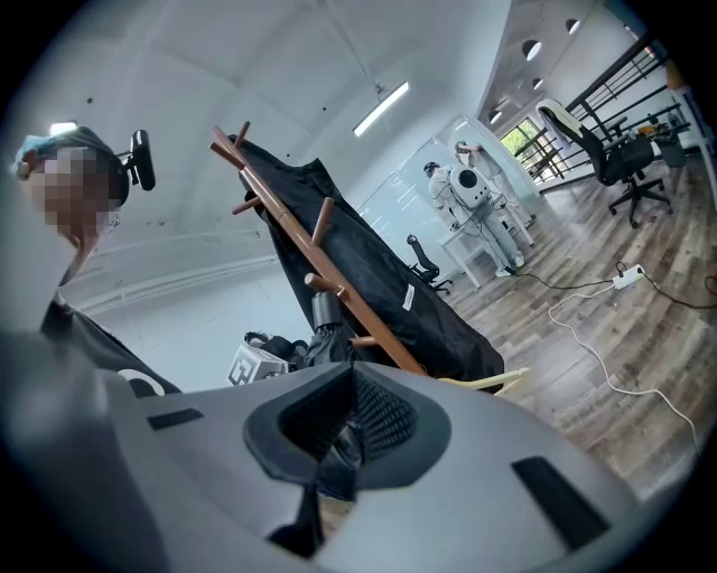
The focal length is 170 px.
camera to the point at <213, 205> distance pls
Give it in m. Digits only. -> 2.33
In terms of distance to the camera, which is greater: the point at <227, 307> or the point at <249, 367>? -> point at <227, 307>
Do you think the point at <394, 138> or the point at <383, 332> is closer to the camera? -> point at <383, 332>
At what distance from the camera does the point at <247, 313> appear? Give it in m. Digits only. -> 2.90
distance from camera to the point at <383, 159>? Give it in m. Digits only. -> 3.30
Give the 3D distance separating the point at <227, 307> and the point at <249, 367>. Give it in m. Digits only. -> 3.35
